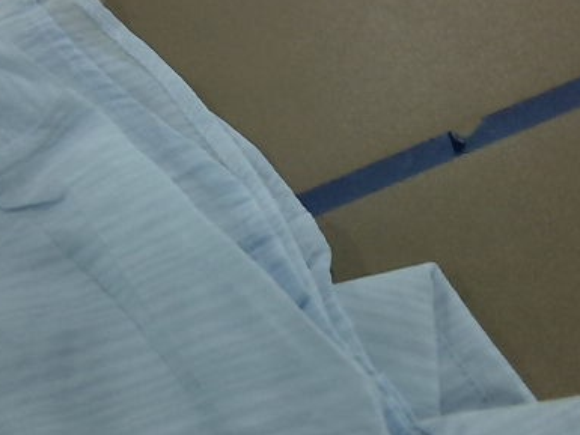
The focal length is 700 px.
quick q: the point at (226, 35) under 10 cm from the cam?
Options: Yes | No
No
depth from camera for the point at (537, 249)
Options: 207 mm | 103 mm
207 mm
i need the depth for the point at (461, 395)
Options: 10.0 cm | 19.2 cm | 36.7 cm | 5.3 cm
19.2 cm
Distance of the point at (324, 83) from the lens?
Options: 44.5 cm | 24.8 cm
24.8 cm
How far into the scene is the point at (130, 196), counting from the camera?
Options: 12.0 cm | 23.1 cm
23.1 cm
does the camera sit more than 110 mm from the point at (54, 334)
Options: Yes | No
Yes
